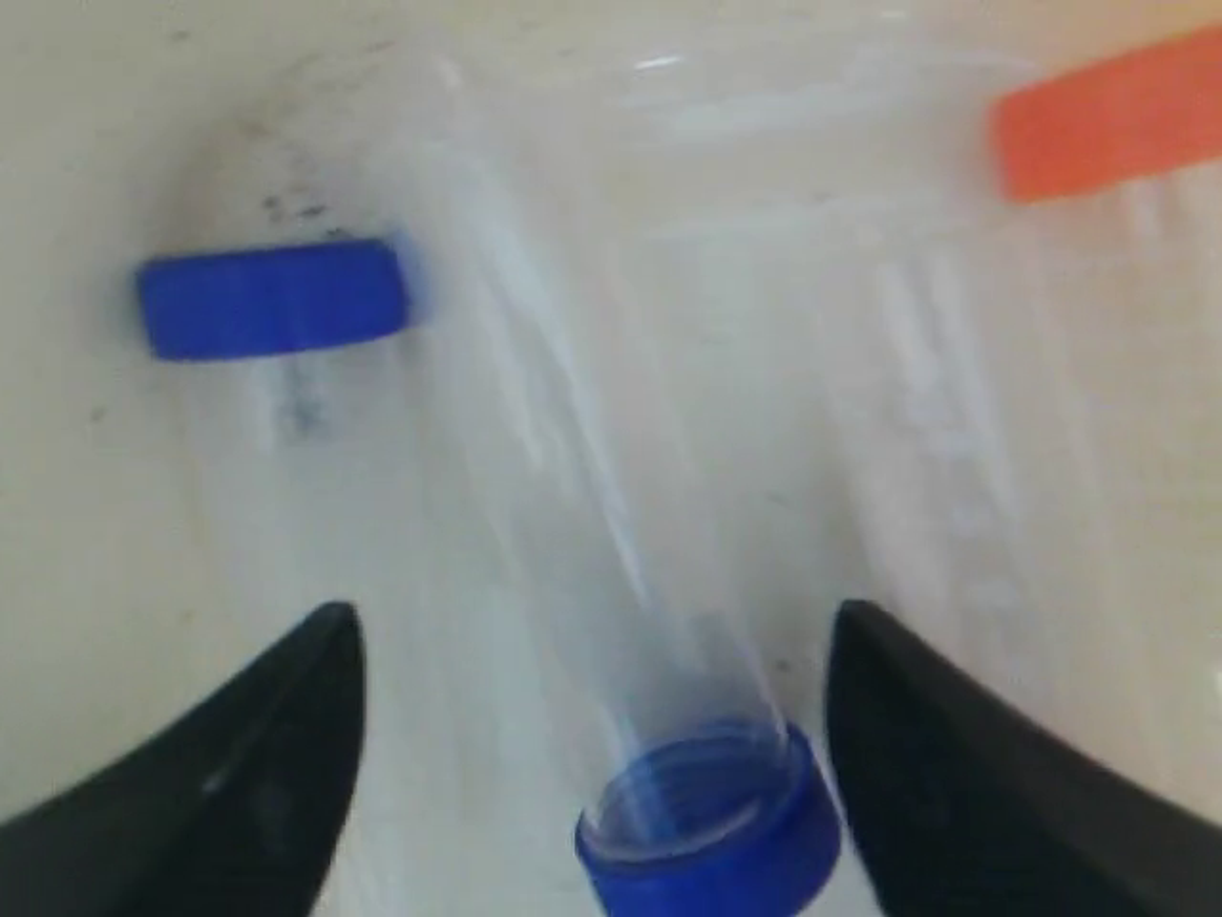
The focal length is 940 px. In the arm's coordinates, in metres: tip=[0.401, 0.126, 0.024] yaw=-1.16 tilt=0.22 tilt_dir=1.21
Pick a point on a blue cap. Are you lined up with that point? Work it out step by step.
Blue cap: pixel (329, 295)
Spot straight below the gripper: (616, 628)
Gap right in the image ≈ -0.037 m
Gap up in the image ≈ 0.045 m
Image right, in the arm's axes = (cos(yaw), sin(yaw)) = (cos(-1.16), sin(-1.16)) = (0.399, -0.917)
Image up, in the arm's axes = (-sin(yaw), cos(yaw)) = (0.917, 0.399)
Move = gap right * image right + gap up * image up = -0.037 * (0.399, -0.917) + 0.045 * (0.917, 0.399) = (0.027, 0.052) m
Goal = tip + move = (0.401, 0.126) + (0.027, 0.052) = (0.428, 0.178) m
Distance to move = sqrt(0.027^2 + 0.052^2) = 0.059 m
Lined up (within 0.02 m)? 0.059 >= 0.02, so no
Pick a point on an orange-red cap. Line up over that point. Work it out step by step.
Orange-red cap: pixel (1051, 153)
Spot straight below the gripper: (616, 628)
Gap right in the image ≈ 0.050 m
Gap up in the image ≈ 0.063 m
Image right, in the arm's axes = (cos(yaw), sin(yaw)) = (cos(-1.16), sin(-1.16)) = (0.399, -0.917)
Image up, in the arm's axes = (-sin(yaw), cos(yaw)) = (0.917, 0.399)
Move = gap right * image right + gap up * image up = 0.050 * (0.399, -0.917) + 0.063 * (0.917, 0.399) = (0.078, -0.021) m
Goal = tip + move = (0.401, 0.126) + (0.078, -0.021) = (0.479, 0.105) m
Distance to move = sqrt(0.078^2 + (-0.021)^2) = 0.081 m
Lined up before moving (within 0.02 m)? 0.081 >= 0.02, so no
